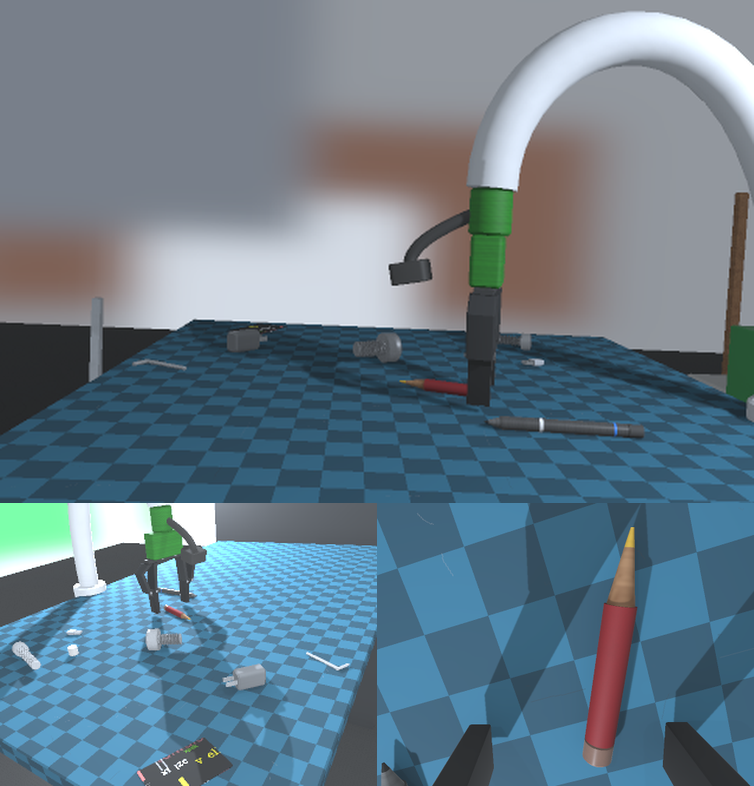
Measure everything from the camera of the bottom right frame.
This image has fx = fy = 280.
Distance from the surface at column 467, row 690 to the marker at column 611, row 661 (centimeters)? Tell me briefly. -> 6.6 centimeters
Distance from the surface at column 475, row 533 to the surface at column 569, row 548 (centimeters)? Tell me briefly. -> 3.9 centimeters
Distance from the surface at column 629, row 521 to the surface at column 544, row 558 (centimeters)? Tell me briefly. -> 3.7 centimeters
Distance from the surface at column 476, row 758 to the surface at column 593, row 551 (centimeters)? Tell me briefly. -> 9.1 centimeters
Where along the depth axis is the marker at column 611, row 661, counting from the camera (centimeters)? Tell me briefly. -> About 11.2 centimeters.
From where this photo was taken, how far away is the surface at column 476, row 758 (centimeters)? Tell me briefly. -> Somewhere near 10.0 centimeters.
